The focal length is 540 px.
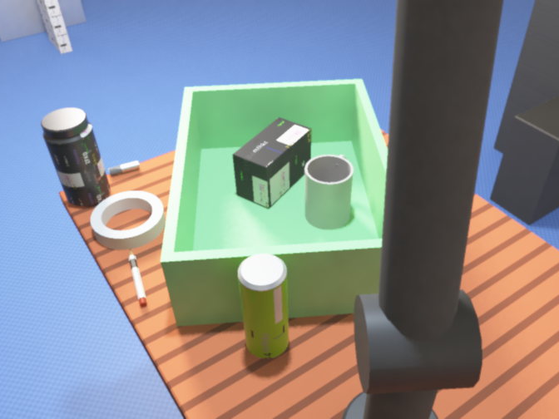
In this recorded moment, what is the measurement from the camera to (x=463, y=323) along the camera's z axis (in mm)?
411

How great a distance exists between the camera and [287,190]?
0.886 m

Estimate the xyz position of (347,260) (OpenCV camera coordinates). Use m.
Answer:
(0.080, 0.060, 0.636)

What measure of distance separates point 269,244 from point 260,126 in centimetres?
25.6

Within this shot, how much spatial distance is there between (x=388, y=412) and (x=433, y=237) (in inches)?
7.70

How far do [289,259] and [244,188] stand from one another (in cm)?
25.7

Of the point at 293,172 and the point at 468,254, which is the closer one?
the point at 468,254

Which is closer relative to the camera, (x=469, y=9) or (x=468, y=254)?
(x=469, y=9)

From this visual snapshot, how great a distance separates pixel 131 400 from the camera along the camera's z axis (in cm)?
150.3

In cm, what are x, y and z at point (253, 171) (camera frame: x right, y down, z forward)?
(-4.0, -5.7, 82.4)

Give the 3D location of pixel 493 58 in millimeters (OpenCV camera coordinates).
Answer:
(129, -91, 323)

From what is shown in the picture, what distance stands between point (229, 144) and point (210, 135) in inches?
1.48

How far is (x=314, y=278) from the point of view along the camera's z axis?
2.144ft

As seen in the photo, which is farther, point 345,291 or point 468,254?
point 468,254

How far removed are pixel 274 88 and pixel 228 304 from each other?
0.403 m

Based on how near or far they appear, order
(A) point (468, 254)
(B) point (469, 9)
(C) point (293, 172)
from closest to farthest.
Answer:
1. (B) point (469, 9)
2. (A) point (468, 254)
3. (C) point (293, 172)

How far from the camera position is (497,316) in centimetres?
69.1

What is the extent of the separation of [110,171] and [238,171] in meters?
0.236

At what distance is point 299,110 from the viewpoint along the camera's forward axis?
943 mm

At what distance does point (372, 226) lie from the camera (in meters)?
0.820

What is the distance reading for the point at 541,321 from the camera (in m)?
0.683

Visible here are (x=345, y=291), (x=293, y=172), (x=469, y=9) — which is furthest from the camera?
(x=293, y=172)

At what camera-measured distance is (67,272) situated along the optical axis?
6.130ft
